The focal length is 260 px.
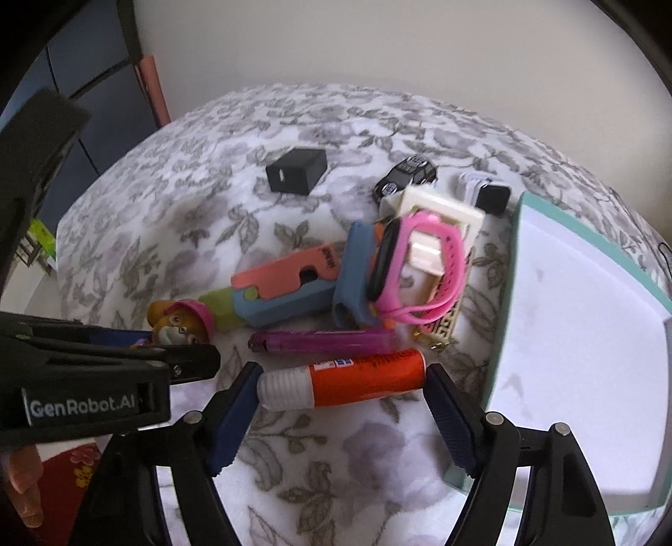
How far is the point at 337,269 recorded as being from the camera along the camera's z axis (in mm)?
152

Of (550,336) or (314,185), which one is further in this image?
(314,185)

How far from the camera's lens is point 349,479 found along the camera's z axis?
0.11 meters

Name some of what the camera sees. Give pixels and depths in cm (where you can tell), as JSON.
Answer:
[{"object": "soft floral blanket", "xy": [294, 462], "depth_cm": 11.5}, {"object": "plain wall", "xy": [378, 42]}, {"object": "toy car", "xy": [405, 177], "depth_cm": 19.5}]

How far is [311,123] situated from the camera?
12.65 inches

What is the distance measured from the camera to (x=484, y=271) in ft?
0.56

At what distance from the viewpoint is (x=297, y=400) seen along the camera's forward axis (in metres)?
0.10

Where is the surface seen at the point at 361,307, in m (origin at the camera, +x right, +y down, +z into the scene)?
(0.010, 0.005, 0.125)

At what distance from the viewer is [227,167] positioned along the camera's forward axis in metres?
0.27

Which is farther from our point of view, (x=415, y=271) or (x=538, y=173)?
(x=538, y=173)

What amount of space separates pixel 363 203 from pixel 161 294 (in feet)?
0.62

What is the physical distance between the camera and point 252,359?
0.15 metres

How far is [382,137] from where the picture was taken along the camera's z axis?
0.28m

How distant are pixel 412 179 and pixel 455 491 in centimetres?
22.4

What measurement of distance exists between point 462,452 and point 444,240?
113 millimetres

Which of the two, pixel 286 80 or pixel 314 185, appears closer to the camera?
pixel 314 185

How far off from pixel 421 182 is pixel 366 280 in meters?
0.13

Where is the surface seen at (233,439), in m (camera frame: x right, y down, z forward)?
(-0.036, 0.049, 0.073)
